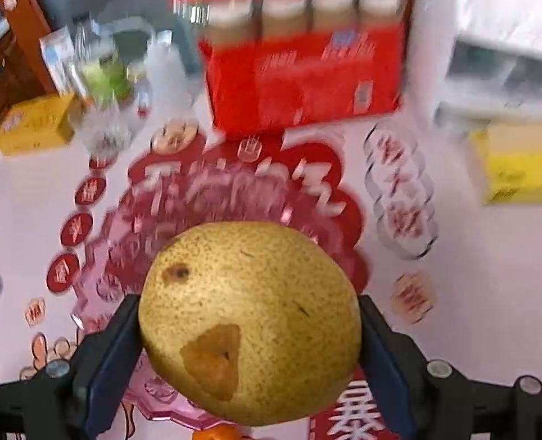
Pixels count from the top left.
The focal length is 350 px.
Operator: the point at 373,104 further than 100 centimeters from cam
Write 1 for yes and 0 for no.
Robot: 0
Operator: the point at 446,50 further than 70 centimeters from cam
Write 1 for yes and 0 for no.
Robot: 0
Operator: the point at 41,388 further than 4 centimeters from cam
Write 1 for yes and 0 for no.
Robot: 1
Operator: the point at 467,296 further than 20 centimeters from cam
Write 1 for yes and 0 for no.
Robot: 1
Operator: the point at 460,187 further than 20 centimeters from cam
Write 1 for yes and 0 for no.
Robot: 1
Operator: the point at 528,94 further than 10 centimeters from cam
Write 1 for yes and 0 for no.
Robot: 1
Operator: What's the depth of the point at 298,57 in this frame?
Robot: approx. 39.5 centimeters
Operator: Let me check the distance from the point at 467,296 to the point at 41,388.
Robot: approx. 40.6 centimeters
